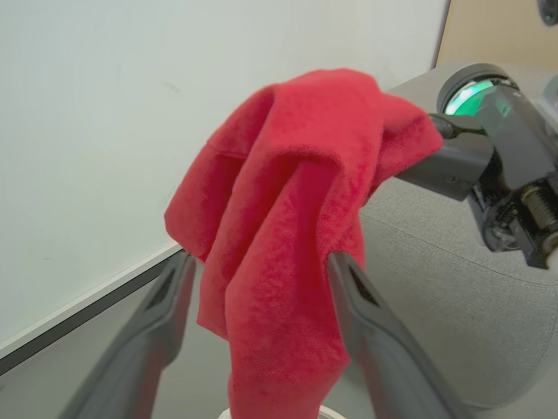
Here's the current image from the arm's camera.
The spot at column 457, row 215 further away than the spot at column 83, row 69? (Y/N) -> N
The spot at column 243, row 318 further away than the spot at column 96, row 244? (Y/N) -> N
The spot at column 314, row 273 further away than the spot at column 1, row 398? (Y/N) -> N
Tell me how far into the scene the spot at column 403, row 227 sits, measured from the camera. -> approx. 48.8cm
The spot at column 457, row 215 from the spot at column 314, row 273, distance? -> approx. 42.3cm
The spot at column 1, row 398 is how far from the spot at column 96, row 244? -> approx. 34.7cm
